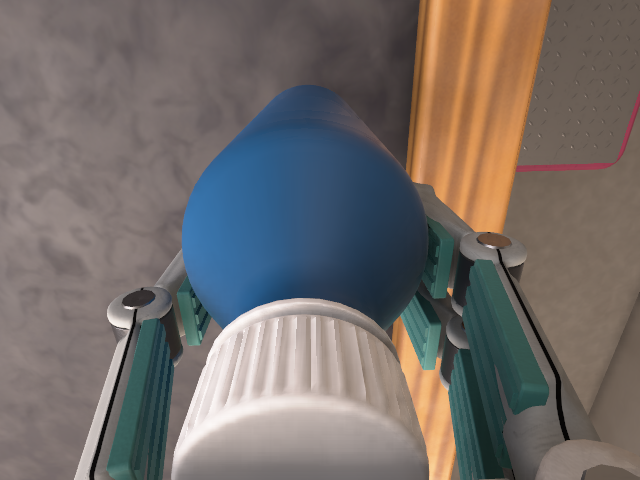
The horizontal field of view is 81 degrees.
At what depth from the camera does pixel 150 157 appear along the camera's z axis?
304mm

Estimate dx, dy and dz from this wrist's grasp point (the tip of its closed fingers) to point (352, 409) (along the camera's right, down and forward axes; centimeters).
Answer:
(0.6, 0.9, -9.3)

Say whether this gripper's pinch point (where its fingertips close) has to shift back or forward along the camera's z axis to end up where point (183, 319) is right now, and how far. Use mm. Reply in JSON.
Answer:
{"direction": "back", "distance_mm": 29}

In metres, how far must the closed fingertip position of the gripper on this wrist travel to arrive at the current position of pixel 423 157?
0.180

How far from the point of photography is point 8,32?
0.862 feet

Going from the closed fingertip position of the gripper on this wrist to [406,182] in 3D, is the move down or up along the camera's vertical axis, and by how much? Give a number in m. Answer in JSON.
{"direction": "up", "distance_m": 0.021}

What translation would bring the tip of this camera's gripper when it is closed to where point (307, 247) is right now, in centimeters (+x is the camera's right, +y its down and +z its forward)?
(0.0, -0.6, -6.5)

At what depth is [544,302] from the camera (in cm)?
137.0

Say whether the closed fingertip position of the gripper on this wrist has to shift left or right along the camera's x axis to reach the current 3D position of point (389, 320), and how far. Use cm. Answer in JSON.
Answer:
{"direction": "right", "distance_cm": 1.7}

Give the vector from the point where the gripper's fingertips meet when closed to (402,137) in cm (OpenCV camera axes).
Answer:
(7.0, -9.1, 17.3)

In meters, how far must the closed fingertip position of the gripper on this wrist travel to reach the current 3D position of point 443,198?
0.192

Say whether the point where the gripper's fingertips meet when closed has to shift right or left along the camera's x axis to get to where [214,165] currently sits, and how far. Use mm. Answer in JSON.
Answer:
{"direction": "left", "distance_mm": 21}

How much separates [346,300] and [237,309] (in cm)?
2.0

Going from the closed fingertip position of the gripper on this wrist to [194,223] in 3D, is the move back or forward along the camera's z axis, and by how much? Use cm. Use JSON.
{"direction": "back", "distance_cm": 4.7}

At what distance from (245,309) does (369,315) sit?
21 millimetres

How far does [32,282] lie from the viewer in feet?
1.147

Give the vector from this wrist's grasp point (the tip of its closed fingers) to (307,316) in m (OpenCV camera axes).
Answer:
(0.001, 0.002, -0.082)

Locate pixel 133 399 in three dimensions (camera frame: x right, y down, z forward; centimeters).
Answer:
(-3.3, 2.9, 6.7)

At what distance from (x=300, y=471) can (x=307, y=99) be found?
12.2cm

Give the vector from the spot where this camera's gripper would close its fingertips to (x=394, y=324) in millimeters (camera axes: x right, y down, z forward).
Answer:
(76, 76, 240)
